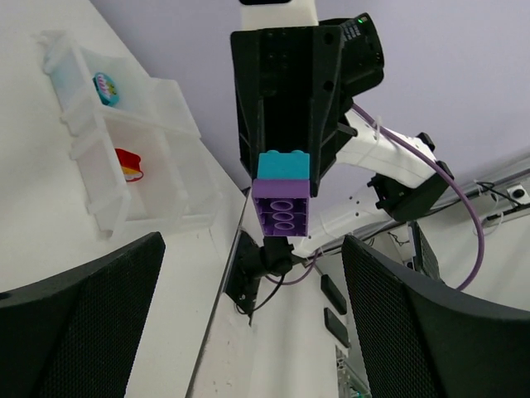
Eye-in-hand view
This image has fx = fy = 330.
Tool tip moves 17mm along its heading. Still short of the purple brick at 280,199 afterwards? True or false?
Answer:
True
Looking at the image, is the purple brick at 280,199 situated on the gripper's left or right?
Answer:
Right, that's it.
